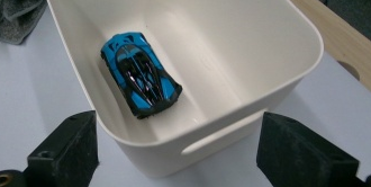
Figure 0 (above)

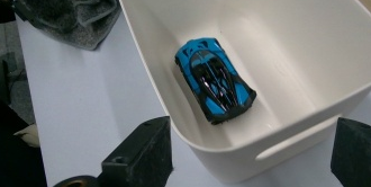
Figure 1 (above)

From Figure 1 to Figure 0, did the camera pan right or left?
right
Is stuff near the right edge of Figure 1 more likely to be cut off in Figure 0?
no
